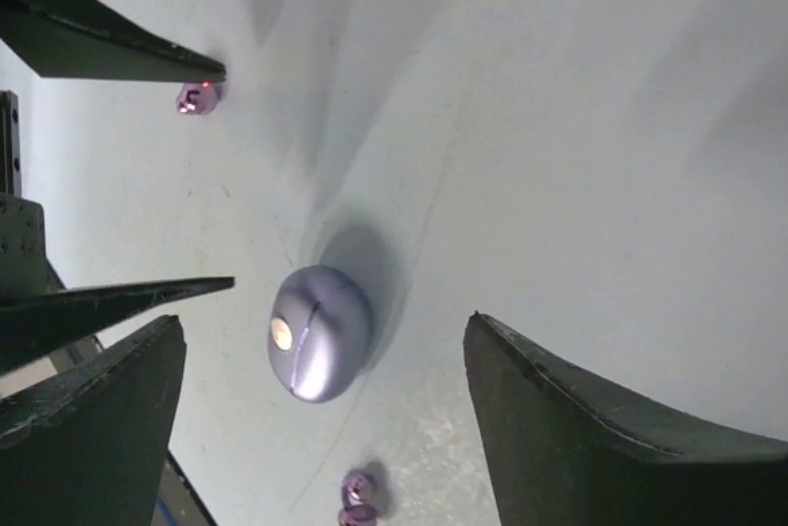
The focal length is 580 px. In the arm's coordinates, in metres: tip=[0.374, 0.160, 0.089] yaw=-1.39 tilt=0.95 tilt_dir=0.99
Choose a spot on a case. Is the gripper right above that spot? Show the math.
Case: pixel (357, 502)
Spot straight below the gripper: (483, 264)
Gap right in the picture ≈ -0.058 m
Gap up in the picture ≈ -0.134 m
Picture right, in the arm's axes = (cos(yaw), sin(yaw)) = (cos(-1.39), sin(-1.39)) = (0.180, -0.984)
Picture up, in the arm's axes = (-sin(yaw), cos(yaw)) = (0.984, 0.180)
Move = gap right × picture right + gap up × picture up = -0.058 × (0.180, -0.984) + (-0.134) × (0.984, 0.180) = (-0.142, 0.033) m
Target = tip + move = (0.374, 0.160) + (-0.142, 0.033) = (0.232, 0.193) m
Distance to move = √((-0.142)² + 0.033²) = 0.146 m
Lined up (within 0.02 m)? 0.146 ≥ 0.02, so no
